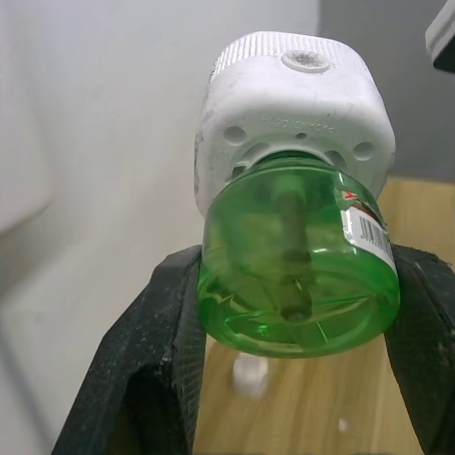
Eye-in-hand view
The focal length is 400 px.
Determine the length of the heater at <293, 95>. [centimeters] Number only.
8.5
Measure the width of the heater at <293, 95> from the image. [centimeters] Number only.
5.0
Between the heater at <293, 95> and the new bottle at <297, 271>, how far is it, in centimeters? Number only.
4.1
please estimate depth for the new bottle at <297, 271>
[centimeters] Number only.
7.2
